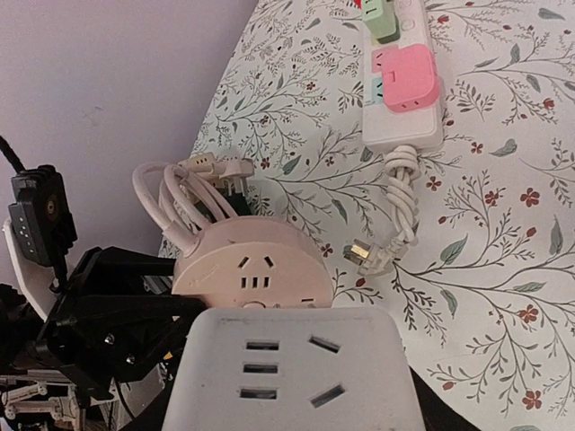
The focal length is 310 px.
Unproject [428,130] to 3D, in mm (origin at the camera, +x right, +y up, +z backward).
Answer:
(124, 74, -248)

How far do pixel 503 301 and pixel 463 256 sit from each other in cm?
5.4

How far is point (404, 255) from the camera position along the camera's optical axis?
0.271 metres

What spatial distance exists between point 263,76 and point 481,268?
0.433m

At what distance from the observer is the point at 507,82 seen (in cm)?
22.7

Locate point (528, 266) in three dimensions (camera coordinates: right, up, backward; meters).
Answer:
(0.194, -0.042, -0.193)

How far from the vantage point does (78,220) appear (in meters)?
0.509

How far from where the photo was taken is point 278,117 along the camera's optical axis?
43.0cm

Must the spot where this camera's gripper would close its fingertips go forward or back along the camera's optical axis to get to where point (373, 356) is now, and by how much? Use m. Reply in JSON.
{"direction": "back", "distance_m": 0.031}

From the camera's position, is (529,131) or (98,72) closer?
(529,131)

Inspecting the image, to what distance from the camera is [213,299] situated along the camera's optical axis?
167 mm

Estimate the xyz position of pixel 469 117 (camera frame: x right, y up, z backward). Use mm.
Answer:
(174, 93, -250)

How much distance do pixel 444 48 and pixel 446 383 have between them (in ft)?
1.115

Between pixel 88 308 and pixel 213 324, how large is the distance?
123 mm

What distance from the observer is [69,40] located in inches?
15.48

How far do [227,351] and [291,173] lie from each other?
336mm

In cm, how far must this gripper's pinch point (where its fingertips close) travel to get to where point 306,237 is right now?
9.7

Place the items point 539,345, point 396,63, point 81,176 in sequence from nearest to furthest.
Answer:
point 539,345
point 396,63
point 81,176

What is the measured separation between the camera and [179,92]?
58.2 cm

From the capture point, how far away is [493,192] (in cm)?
22.5

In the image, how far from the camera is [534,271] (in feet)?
0.620

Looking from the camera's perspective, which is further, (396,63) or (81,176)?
(81,176)

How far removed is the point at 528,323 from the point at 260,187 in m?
0.357

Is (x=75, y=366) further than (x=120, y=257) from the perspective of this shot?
No

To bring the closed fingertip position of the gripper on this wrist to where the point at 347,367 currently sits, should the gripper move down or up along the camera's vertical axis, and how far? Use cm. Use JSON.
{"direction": "up", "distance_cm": 1.9}

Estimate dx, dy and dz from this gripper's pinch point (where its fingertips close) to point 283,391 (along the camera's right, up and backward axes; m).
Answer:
(-0.002, 0.017, 0.038)

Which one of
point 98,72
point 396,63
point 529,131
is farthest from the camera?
point 98,72
